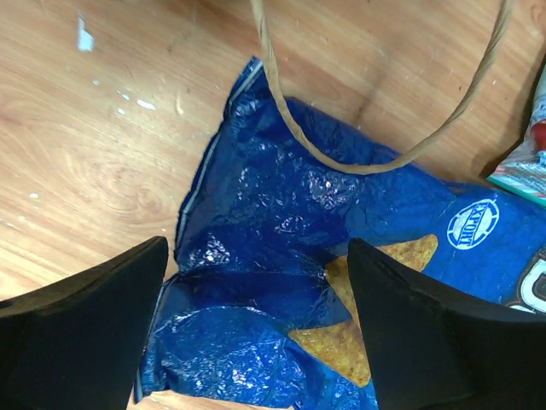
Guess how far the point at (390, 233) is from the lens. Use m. 0.157 meters
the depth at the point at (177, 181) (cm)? 18.4 centimeters
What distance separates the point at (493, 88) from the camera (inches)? 7.4 inches
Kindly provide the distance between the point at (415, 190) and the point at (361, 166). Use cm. 3.0 centimeters
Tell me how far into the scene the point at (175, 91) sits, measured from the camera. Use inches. 6.8 inches
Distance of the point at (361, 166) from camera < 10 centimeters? no
